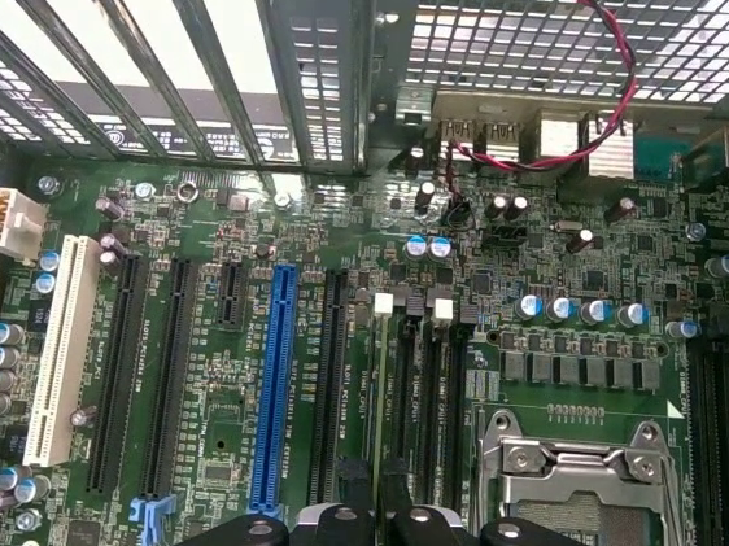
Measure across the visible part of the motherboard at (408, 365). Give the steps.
Physical size ≈ 26.4 cm
Edge pixels: (15, 370), (687, 363)
Size in pixels = √((687 - 15)² + (370 - 363)²) = 672 px
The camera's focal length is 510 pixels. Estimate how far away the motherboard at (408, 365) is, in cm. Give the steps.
Depth = focal length × physical size / size in pixels = 510 × 26.4 / 672 = 20.0 cm
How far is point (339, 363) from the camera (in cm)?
19.8
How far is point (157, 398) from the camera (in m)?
0.195
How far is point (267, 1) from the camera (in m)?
0.118
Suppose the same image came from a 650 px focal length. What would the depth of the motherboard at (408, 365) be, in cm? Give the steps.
Depth = focal length × physical size / size in pixels = 650 × 26.4 / 672 = 25.5 cm
